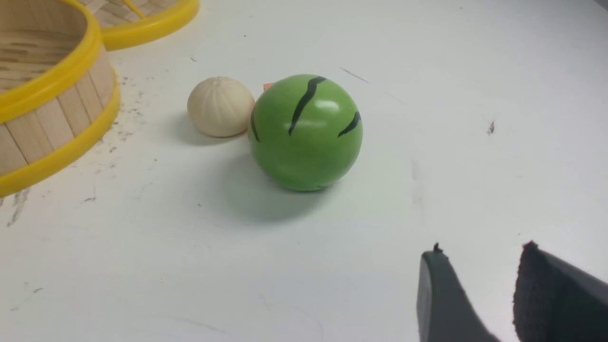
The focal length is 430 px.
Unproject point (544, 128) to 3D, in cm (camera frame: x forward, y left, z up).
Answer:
(35.6, -19.0, 4.2)

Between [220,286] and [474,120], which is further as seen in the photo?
[474,120]

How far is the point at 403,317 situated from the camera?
0.755ft

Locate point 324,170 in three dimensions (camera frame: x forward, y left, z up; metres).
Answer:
(0.262, -0.007, 0.005)

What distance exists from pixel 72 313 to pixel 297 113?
0.163 meters

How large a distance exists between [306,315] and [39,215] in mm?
187

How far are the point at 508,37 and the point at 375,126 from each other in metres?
0.233

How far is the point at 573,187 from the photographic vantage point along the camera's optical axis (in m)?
0.304

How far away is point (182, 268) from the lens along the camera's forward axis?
9.90 inches

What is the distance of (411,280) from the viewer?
0.812 ft

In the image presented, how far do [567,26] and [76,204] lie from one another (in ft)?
1.763

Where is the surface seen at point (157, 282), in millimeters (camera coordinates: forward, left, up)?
(245, 88, -59)

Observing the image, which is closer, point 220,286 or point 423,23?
point 220,286

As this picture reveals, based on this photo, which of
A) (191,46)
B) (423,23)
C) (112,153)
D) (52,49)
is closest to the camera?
(112,153)

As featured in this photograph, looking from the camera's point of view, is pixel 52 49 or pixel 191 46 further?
pixel 191 46

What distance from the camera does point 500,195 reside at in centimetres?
29.9

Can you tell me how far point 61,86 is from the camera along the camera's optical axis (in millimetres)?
294

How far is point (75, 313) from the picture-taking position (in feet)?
0.755

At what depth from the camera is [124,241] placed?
0.873 ft

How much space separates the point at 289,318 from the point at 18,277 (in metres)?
0.157

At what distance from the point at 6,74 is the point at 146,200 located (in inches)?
7.35

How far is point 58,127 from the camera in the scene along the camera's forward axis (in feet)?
0.989

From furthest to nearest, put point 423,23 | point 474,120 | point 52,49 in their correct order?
point 423,23 > point 52,49 > point 474,120
